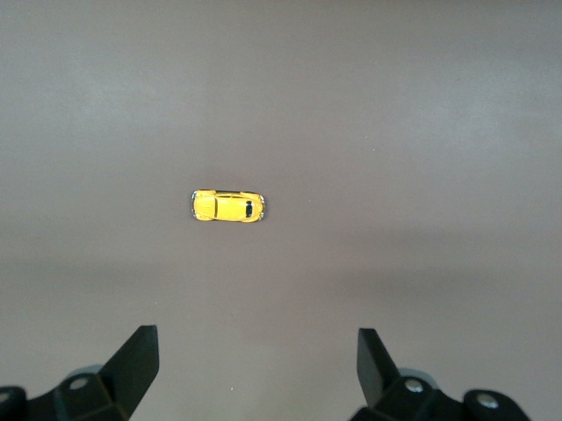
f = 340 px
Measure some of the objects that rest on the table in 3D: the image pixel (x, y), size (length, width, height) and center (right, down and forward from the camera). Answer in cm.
yellow toy car: [206, 204], [11.1, 4.7, 3.2], [-8.1, -0.7, 52.6] cm

